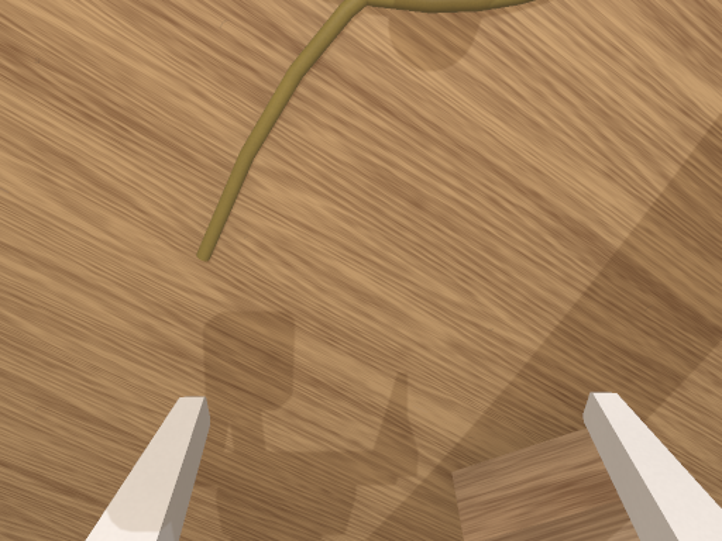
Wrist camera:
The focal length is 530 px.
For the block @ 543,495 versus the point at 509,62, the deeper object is the block @ 543,495.
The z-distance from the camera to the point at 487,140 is 218 mm.
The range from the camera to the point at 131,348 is 268 mm.
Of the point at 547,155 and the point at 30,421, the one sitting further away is the point at 30,421.
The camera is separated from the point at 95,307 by 257 mm.
